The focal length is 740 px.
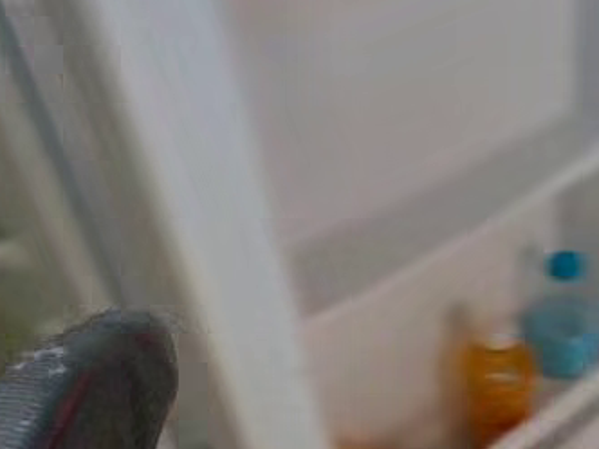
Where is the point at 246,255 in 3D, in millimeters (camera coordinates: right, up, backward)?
(-25, -16, -363)

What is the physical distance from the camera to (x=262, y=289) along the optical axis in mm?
373

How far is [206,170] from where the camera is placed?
341 mm

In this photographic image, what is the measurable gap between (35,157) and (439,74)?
0.247m

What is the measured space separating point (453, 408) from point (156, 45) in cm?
41.4

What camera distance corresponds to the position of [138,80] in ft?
1.058

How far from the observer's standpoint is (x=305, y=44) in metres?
0.405

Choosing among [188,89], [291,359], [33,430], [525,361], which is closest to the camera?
[33,430]

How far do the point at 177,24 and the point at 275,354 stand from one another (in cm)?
17.6

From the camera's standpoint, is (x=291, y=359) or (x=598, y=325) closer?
(x=291, y=359)

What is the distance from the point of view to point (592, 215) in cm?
58.1

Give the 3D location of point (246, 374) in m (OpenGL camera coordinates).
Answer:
(-0.030, -0.085, -0.412)

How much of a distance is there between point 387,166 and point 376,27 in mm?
90

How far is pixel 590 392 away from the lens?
0.612 metres

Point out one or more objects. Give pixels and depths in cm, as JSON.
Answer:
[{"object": "blue cap", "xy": [565, 264], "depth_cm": 58.2}, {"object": "orange-filled bottle", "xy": [497, 386], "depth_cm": 58.0}]

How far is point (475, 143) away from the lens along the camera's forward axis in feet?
1.686

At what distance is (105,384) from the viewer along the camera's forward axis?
7.8cm

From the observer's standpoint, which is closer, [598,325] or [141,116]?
[141,116]
